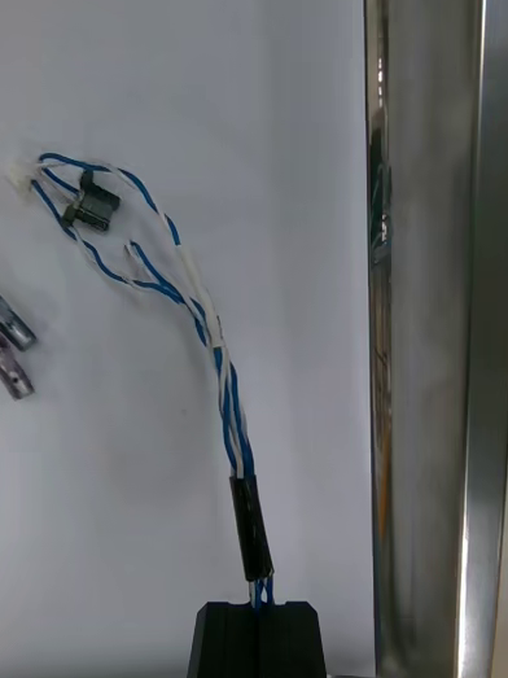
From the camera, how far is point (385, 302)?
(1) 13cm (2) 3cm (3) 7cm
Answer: 1
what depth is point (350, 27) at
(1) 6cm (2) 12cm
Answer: 2
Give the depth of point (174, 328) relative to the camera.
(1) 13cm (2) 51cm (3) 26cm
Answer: 1
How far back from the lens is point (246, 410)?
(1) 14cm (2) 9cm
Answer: 1
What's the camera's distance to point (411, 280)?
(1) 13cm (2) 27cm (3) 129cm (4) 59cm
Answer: 1
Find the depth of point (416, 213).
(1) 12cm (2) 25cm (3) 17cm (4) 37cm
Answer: 1
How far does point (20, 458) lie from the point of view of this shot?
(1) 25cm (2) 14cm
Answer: 2
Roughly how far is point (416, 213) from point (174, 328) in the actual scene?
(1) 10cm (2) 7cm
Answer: 2
